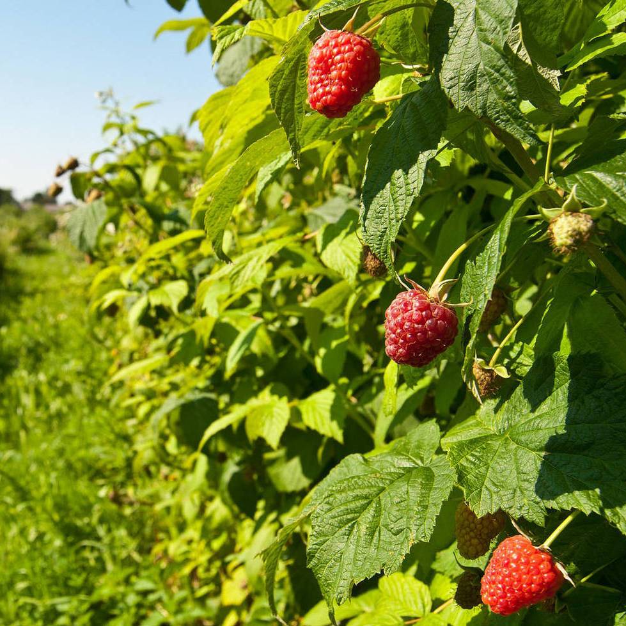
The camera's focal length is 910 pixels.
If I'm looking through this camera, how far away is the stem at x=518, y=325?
Looks like 27.8 cm.
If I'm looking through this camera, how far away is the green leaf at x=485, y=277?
Looks like 22.3 cm.
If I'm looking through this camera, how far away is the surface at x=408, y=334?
Looks like 23.9 cm.
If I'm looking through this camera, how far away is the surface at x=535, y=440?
Looks like 24.6 cm.
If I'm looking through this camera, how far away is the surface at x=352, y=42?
Looks like 22.4 cm.
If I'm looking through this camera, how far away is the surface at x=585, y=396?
Looks like 24.2 cm.
